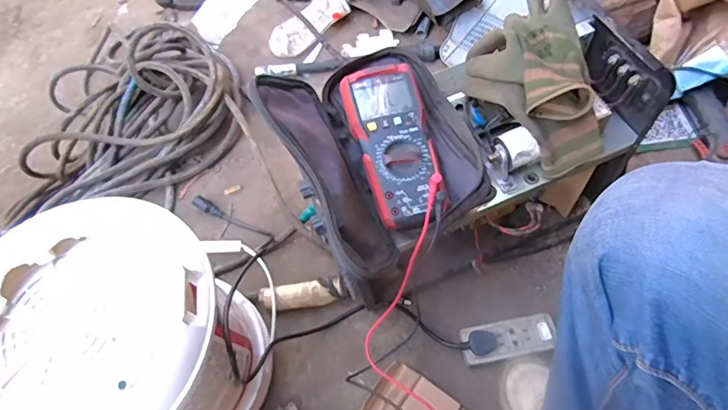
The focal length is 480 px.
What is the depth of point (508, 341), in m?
0.656
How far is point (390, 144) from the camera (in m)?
0.518
